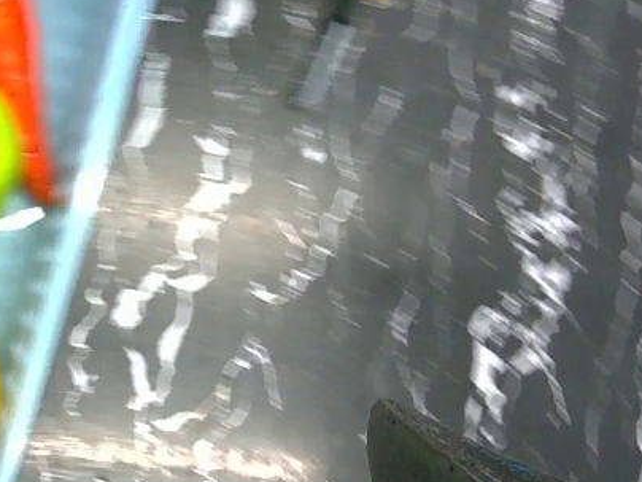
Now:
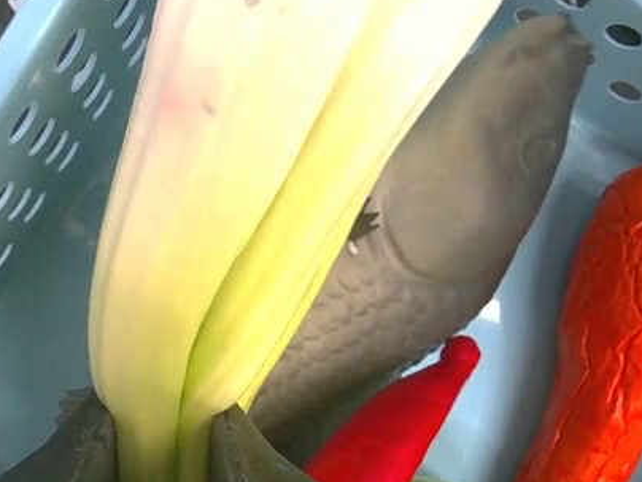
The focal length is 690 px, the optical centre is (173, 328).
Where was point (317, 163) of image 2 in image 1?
out of view
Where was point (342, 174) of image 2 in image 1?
out of view
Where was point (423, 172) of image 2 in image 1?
out of view
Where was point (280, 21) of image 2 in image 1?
out of view
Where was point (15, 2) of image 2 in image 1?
out of view
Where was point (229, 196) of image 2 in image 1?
out of view
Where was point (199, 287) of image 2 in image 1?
out of view
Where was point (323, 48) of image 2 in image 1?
out of view
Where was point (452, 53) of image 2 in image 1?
out of view
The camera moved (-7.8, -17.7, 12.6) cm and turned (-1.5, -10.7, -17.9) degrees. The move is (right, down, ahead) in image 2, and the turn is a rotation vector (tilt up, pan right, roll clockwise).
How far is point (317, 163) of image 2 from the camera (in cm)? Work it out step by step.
Match in image 1: out of view, so can't triangulate
Depth by eye ≈ 9.5 cm
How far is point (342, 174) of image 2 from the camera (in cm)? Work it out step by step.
Match in image 1: out of view, so can't triangulate
Depth by eye ≈ 9.7 cm
